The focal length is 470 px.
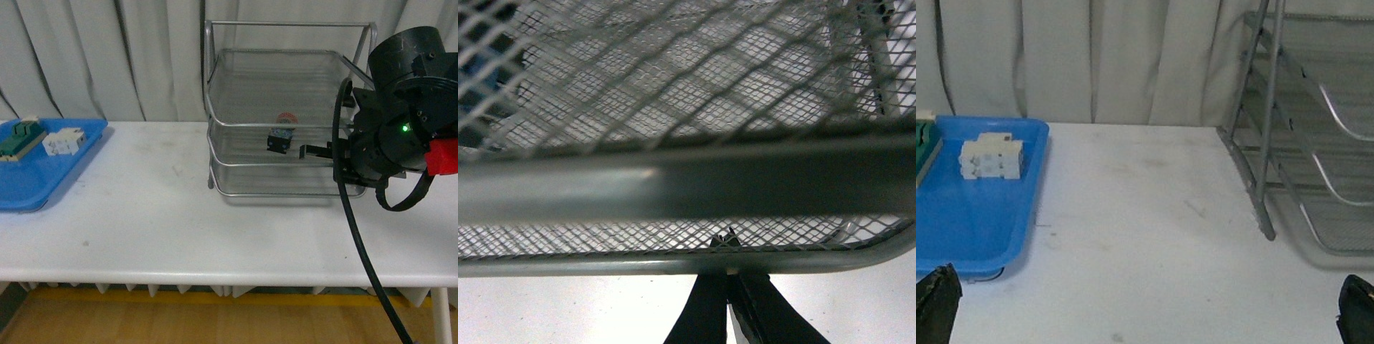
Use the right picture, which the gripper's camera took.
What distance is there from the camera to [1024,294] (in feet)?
1.418

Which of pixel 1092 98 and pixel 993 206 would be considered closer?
pixel 993 206

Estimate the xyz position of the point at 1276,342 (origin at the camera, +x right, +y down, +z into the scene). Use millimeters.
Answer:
(113, 146, 416)

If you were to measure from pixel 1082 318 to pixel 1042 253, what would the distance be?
0.096 m

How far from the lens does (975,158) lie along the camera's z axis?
56.7cm

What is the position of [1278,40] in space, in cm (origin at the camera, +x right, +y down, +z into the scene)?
(13.4, -13.2, 48.6)

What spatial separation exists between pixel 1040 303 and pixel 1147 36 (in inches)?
16.08

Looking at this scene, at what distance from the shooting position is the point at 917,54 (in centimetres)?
64.3

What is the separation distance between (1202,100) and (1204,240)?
277 mm

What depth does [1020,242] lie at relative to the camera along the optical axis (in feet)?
1.456

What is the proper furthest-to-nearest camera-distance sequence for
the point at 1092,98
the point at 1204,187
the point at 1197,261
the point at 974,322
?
the point at 1092,98, the point at 1204,187, the point at 1197,261, the point at 974,322

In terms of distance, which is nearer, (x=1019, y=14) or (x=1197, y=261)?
(x=1197, y=261)

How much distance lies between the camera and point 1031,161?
58.3 cm

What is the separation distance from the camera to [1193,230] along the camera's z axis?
543 mm

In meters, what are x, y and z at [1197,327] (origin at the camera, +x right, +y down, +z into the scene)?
(0.045, 0.137, 0.419)

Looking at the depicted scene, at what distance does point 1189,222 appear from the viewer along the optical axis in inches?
21.86

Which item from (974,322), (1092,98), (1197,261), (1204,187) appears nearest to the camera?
(974,322)

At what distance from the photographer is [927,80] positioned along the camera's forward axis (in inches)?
26.28

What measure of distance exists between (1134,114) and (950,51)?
28.8 cm

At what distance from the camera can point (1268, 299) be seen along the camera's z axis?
45.8cm

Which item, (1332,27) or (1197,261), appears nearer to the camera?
(1197,261)

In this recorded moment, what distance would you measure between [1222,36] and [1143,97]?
14.4cm

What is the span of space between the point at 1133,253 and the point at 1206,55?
1.078 feet
